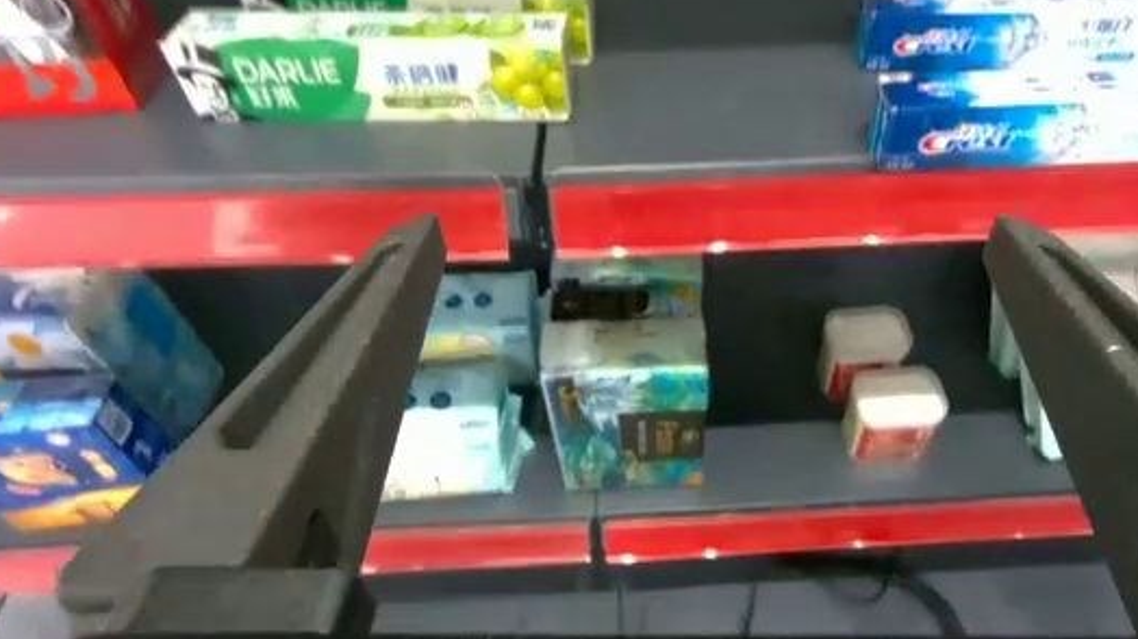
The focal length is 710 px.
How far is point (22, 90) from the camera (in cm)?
40.2
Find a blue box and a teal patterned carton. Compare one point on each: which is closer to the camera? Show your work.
Blue box: at (950, 29), depth ≈ 44.2 cm
Teal patterned carton: at (626, 374), depth ≈ 55.1 cm
Depths: 44.2 < 55.1
Closer to the camera: blue box
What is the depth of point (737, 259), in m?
0.753
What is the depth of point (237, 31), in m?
0.388
